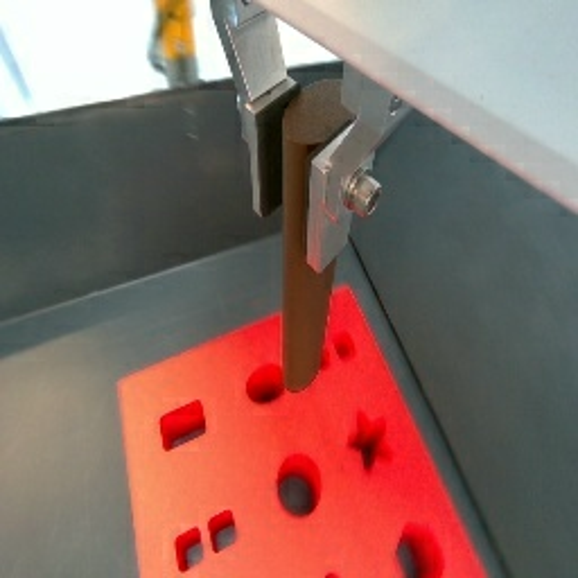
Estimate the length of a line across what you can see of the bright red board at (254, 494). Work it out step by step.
Actual span ≈ 23.2 cm
Endpoints: (135, 542), (416, 430)
Apparent span = √((416 - 135)² + (542 - 430)²) = 302 px
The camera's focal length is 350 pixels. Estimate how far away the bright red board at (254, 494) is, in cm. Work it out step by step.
Depth = focal length × actual span / apparent span = 350 × 23.2 / 302 = 26.9 cm
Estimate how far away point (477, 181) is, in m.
0.361
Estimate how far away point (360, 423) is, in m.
0.310
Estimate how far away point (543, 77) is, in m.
0.057
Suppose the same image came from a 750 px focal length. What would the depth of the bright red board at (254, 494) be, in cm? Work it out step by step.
Depth = focal length × actual span / apparent span = 750 × 23.2 / 302 = 57.6 cm
